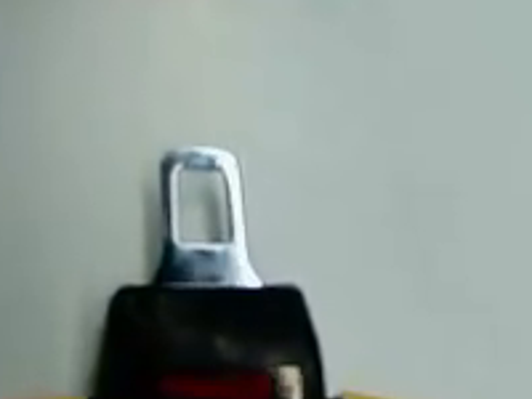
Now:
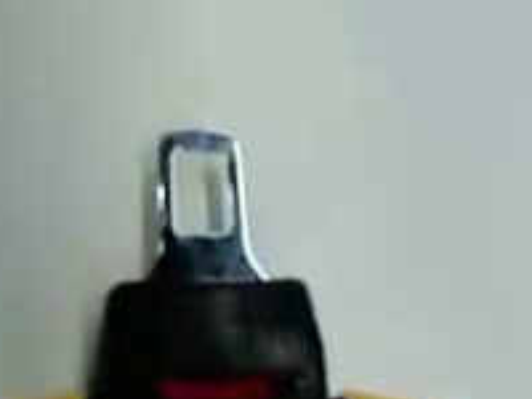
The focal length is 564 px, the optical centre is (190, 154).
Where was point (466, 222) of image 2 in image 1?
[456, 313]
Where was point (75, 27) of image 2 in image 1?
[33, 140]
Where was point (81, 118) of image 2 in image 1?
[45, 241]
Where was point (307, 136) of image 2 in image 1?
[284, 243]
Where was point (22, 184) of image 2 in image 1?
out of view
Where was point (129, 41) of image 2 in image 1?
[90, 152]
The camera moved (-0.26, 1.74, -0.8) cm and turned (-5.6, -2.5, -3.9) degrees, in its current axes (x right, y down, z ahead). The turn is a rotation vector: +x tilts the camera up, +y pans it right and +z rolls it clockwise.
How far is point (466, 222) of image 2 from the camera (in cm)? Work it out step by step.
Match in image 1: (456, 313)
Lens distortion: too large to triangulate
Depth ≈ 16.1 cm
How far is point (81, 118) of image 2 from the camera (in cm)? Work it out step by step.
Match in image 1: (45, 241)
Lens distortion: small
Corrected for the turn = (45, 241) rotated by (5.6, 2.5, 3.9) degrees = (69, 176)
Disparity in y = 176 - 118 = 58 px
Pixels from centre = 176 - 154 = 22 px
Depth = (focal length · move down - pixels from centre · move ahead) / disparity = (564 · 1.74 - 22 · (-0.8)) / 58 = (981.36 - (-17.6)) / 58 = 998.96 / 58 = 17.2 cm
